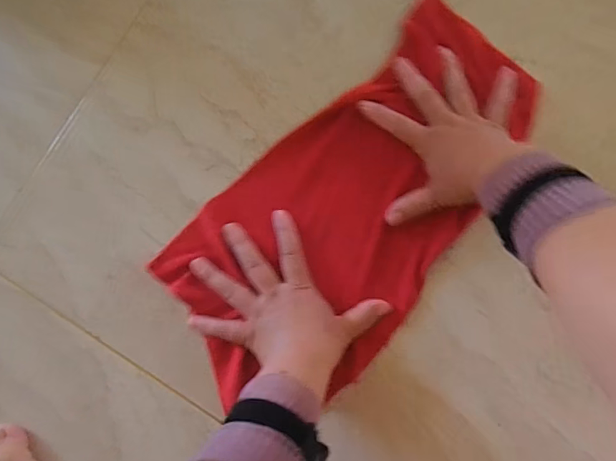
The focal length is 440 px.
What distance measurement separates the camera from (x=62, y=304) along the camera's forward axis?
463 mm

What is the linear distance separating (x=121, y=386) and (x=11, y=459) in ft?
0.385

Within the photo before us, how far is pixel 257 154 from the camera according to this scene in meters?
0.464

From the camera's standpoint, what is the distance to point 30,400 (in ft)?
1.491

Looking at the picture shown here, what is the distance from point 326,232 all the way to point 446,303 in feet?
0.449

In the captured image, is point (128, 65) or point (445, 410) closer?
point (445, 410)

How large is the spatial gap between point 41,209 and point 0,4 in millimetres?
244

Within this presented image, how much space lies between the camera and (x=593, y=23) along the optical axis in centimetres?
44.6

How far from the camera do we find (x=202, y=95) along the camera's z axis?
0.472 metres

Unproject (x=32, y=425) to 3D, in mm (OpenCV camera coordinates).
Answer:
(-276, 196, 450)

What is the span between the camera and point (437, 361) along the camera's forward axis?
1.405ft

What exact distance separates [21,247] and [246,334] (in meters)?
0.263

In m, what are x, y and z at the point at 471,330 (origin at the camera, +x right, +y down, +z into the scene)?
(0.157, 0.096, 0.426)

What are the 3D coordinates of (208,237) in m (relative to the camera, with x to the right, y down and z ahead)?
(-0.100, 0.007, 0.450)

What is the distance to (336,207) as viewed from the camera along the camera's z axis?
0.445 m

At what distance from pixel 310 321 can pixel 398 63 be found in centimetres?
27.5

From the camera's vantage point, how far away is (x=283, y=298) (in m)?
0.417

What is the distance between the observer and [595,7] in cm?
44.4

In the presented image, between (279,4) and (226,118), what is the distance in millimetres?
139

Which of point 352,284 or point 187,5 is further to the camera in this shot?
point 187,5

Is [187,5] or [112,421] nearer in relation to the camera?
[112,421]
